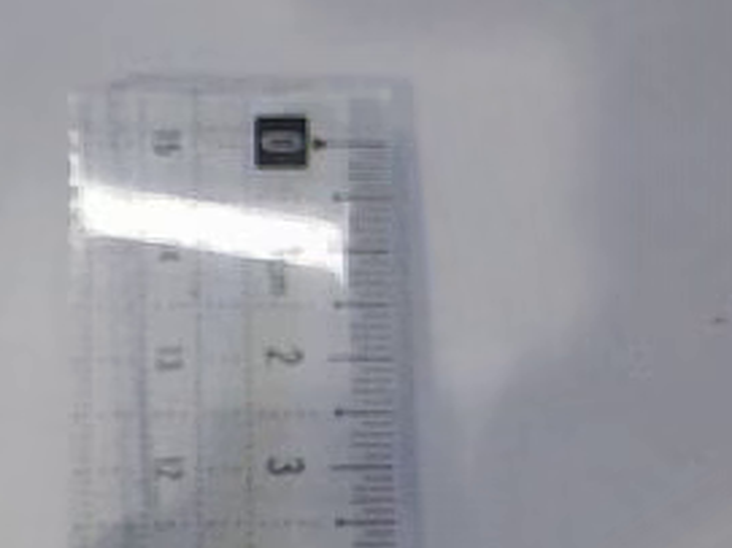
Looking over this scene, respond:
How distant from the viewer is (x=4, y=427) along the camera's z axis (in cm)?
12.9

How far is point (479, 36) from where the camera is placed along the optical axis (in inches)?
5.37

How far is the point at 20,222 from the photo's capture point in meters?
0.129

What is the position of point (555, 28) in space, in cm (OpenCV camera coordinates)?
(1.9, -2.4, 13.8)

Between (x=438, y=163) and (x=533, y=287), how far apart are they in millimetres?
16

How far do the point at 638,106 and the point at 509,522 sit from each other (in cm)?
4.4

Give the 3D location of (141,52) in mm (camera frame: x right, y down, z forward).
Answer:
(-22, -22, 131)

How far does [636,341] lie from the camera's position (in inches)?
5.47

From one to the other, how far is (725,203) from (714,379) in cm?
1.8

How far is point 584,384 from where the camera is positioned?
0.138m

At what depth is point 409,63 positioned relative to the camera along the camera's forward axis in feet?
0.444

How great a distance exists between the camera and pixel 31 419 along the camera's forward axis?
5.08 inches

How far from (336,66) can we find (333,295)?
0.075 ft

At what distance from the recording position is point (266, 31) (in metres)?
0.133

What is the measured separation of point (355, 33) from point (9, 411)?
0.167ft

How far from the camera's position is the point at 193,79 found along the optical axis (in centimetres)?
13.2

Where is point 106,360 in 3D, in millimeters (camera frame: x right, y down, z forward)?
(-26, 8, 129)
